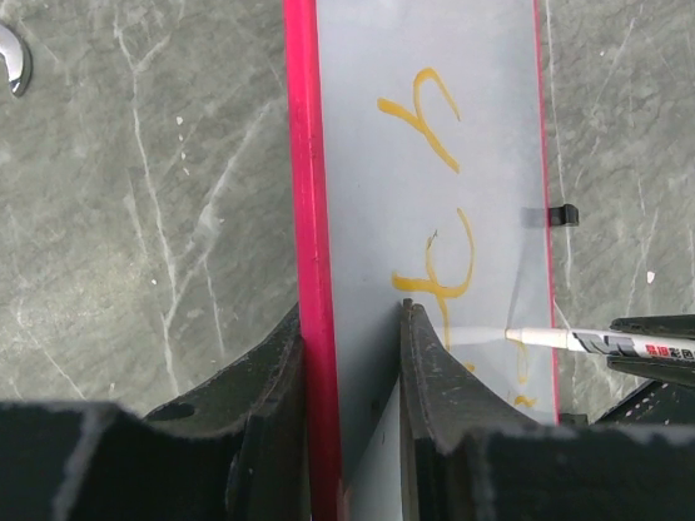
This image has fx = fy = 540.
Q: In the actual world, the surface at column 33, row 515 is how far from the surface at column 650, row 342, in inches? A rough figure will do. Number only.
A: 9
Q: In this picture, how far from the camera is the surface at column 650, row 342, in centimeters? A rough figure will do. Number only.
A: 21
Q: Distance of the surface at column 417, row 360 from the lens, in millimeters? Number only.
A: 102
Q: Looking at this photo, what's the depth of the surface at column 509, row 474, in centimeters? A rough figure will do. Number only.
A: 4
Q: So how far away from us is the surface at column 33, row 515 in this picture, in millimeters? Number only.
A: 34
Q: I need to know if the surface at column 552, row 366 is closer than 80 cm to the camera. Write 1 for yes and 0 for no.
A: 1
